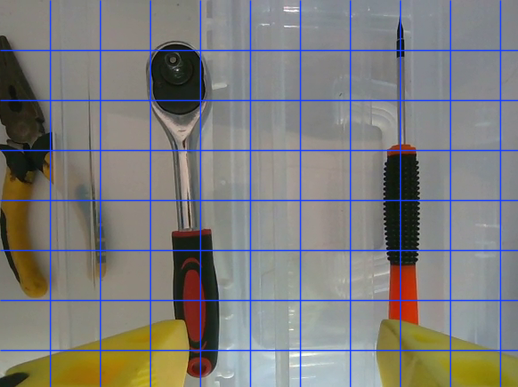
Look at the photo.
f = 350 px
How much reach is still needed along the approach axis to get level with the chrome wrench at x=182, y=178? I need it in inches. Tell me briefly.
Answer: Roughly 3.0 inches ahead of the tips.
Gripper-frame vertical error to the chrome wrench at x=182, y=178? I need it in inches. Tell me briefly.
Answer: A correction of 0.6 inches up.
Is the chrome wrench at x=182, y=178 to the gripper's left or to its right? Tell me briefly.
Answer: It's left for the chrome wrench at x=182, y=178.
